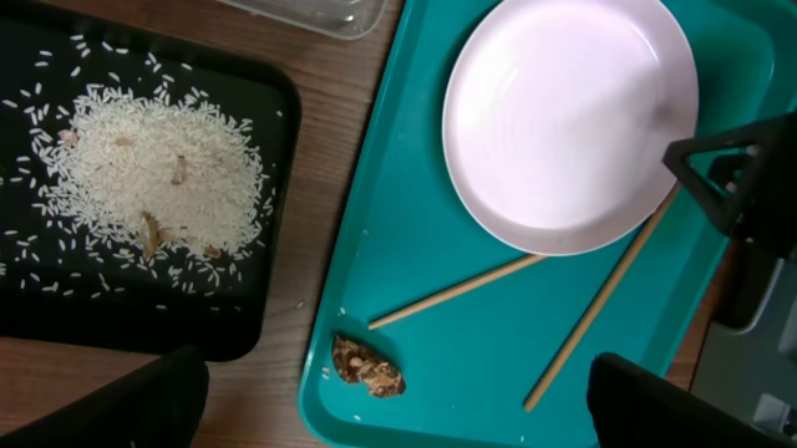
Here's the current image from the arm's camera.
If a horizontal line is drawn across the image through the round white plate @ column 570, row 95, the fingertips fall below it.
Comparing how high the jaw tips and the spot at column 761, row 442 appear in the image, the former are higher.
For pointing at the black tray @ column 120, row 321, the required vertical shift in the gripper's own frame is down.
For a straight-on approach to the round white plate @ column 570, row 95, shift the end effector 0.122 m to the right and 0.029 m up.
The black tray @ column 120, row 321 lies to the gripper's left.
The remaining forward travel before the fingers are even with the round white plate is 0.227 m.
